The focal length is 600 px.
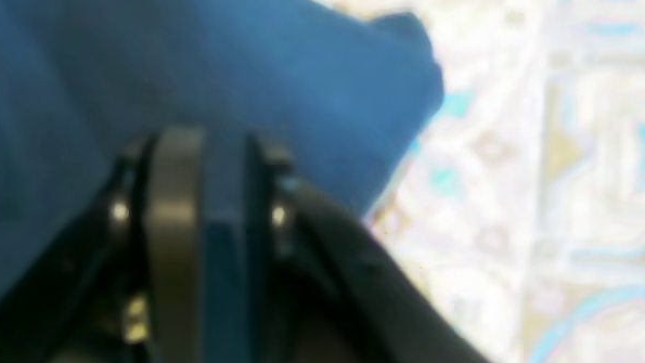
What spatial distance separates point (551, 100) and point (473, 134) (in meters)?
0.031

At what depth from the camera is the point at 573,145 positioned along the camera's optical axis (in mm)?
233

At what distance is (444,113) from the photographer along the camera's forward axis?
23.7 cm

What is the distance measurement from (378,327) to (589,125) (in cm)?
19.0

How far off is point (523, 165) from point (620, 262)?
1.76 inches

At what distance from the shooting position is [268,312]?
0.096 metres

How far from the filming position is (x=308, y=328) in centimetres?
9.0

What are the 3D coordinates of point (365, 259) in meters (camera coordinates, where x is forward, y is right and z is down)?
(0.085, 0.006, 0.011)

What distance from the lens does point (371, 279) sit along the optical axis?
81mm

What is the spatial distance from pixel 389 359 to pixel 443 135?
175 millimetres

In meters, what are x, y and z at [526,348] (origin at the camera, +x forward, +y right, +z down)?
(0.209, 0.065, 0.055)

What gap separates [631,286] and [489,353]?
5.2cm

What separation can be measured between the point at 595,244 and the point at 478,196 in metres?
0.040

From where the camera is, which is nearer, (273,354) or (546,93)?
(273,354)

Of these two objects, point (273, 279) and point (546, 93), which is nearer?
point (273, 279)

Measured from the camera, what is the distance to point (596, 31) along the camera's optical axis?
24.8 cm

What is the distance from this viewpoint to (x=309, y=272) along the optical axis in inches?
3.43

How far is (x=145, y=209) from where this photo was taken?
0.297ft

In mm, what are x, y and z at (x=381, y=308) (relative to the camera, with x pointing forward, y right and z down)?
(75, 7, 16)

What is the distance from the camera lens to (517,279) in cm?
21.7

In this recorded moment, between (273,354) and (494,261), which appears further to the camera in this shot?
(494,261)
